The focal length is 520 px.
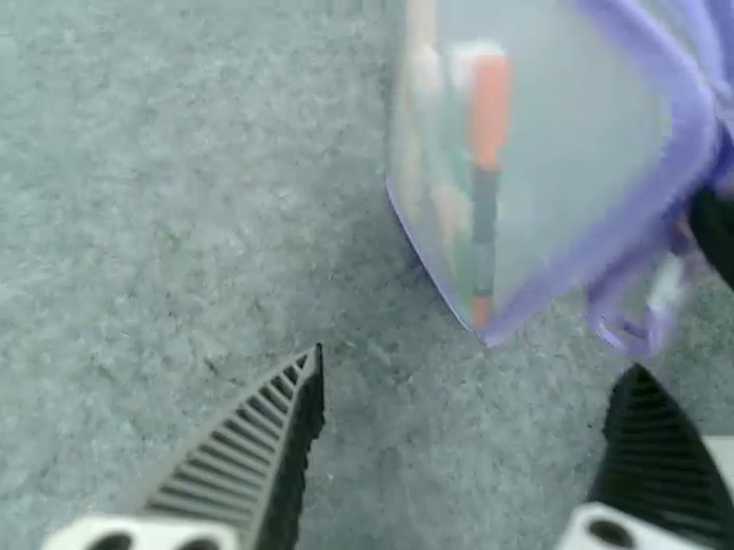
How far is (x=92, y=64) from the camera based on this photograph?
0.338 meters

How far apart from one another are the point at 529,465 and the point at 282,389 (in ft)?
0.726

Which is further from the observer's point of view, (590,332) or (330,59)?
(330,59)

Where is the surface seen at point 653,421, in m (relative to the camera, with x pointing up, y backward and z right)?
(-0.026, -0.093, 0.051)

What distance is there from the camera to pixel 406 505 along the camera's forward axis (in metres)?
0.273

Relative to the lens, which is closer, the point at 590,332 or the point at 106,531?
the point at 106,531

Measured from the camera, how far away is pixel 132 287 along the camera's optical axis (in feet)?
0.974

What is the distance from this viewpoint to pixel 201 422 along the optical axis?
27.8 centimetres

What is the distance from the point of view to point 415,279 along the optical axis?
0.312 metres

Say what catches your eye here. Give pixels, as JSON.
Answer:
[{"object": "orange pen", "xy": [490, 127]}]

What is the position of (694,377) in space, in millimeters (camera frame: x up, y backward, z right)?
(-59, -305, 193)

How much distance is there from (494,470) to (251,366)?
14.5cm

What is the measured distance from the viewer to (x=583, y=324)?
310 mm

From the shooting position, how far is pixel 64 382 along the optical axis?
10.98 inches

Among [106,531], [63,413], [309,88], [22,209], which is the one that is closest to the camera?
[106,531]

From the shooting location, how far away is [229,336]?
0.293m

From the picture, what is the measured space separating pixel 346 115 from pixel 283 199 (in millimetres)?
74
